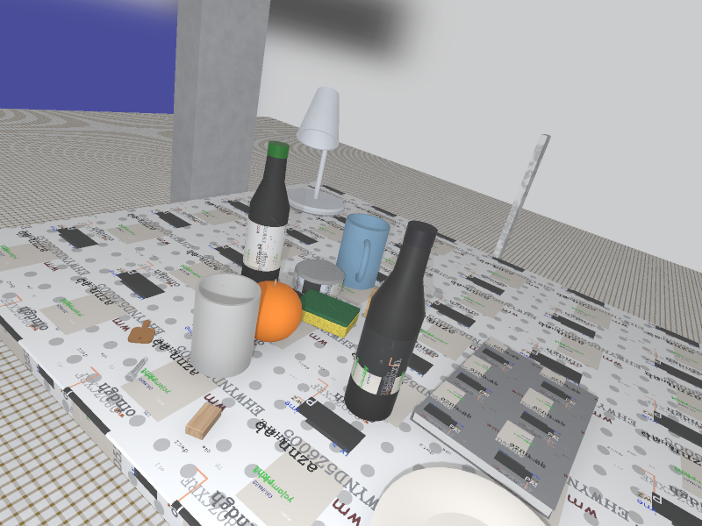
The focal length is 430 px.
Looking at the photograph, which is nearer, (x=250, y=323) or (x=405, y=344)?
(x=405, y=344)

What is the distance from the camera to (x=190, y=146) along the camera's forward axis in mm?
1792

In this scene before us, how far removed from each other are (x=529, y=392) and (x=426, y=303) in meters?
0.241

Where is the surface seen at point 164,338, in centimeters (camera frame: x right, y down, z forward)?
(-23.4, 9.5, 54.4)

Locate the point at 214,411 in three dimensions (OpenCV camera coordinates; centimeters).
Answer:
(-14.0, 15.3, 44.5)

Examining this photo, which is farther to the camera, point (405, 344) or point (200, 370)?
point (200, 370)

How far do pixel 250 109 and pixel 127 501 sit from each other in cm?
155.1

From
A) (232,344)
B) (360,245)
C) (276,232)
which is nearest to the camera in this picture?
(232,344)

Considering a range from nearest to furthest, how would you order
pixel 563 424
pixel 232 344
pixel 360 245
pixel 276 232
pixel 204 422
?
pixel 204 422 < pixel 232 344 < pixel 563 424 < pixel 276 232 < pixel 360 245

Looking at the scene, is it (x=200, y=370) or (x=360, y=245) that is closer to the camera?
(x=200, y=370)

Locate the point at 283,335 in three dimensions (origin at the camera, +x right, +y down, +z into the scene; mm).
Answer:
(-87, 93, 560)

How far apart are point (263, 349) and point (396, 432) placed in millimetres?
199

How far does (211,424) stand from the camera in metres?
0.438

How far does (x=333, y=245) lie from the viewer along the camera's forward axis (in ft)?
3.023

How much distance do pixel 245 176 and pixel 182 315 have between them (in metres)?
1.596

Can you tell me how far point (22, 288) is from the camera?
1.874 feet

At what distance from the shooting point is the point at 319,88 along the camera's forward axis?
747 mm

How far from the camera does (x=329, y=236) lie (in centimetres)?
95.9

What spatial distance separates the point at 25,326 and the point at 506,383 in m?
0.607

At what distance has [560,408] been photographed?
569 mm

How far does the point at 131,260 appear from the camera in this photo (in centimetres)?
69.1

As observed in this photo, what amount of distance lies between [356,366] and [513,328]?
39.7cm

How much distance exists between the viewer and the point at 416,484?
0.417m
